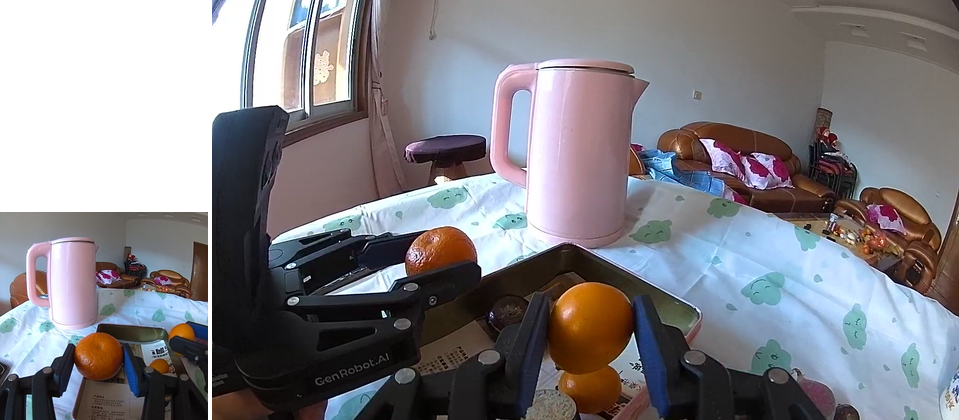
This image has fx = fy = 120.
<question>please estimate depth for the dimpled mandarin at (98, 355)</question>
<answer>9.8 cm</answer>
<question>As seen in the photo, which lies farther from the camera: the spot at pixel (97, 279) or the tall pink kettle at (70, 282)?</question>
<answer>the spot at pixel (97, 279)</answer>
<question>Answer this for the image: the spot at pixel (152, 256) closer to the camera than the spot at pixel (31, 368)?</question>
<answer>nope</answer>
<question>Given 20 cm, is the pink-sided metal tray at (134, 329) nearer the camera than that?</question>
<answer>nope</answer>
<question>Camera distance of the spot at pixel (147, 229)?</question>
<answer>348.8 cm</answer>
